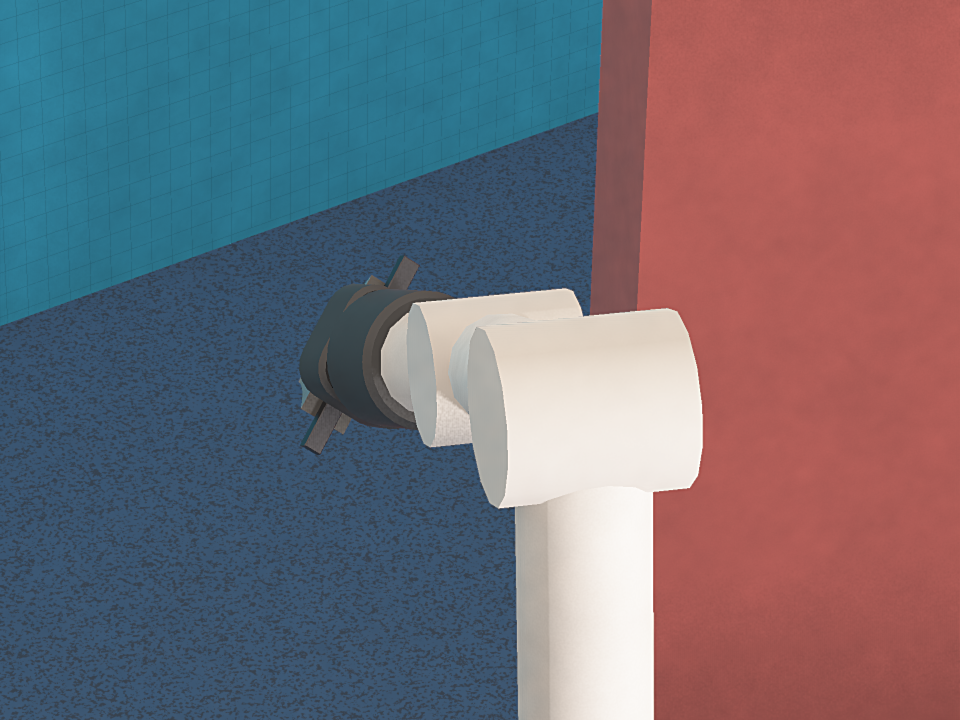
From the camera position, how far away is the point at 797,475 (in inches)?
103.57

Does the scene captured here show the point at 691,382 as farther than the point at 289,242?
No

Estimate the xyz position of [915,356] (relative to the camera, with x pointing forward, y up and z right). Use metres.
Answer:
(2.600, 0.002, 0.278)

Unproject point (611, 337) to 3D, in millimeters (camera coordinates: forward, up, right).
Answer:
(1369, 8, 44)

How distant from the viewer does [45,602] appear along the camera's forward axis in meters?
3.667

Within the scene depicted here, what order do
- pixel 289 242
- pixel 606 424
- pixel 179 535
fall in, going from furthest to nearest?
pixel 289 242, pixel 179 535, pixel 606 424

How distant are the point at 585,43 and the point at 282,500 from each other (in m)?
0.841

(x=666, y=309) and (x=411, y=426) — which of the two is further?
(x=411, y=426)

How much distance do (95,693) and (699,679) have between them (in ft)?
3.210

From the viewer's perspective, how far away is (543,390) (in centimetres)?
135.5

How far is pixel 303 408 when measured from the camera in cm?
186.6

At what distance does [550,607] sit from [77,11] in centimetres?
264.5

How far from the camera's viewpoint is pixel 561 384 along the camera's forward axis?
135.7cm

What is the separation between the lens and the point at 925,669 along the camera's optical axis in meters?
2.733

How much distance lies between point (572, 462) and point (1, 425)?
2607 millimetres

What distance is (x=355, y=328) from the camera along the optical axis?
1811mm

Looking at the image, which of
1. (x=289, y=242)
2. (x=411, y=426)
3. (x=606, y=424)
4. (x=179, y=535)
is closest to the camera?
(x=606, y=424)

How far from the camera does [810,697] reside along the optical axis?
2727 mm

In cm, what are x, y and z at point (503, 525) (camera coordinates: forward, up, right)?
(379.1, -15.4, 2.2)

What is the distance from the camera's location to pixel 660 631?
2.675 m

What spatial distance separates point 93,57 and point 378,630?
714 mm

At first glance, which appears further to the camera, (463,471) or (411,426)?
(463,471)

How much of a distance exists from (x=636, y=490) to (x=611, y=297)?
1.236m
